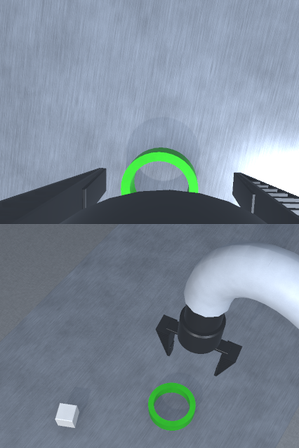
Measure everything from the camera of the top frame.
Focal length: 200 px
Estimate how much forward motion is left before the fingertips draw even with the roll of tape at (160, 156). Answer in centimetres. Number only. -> 10.1
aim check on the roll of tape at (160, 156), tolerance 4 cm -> yes
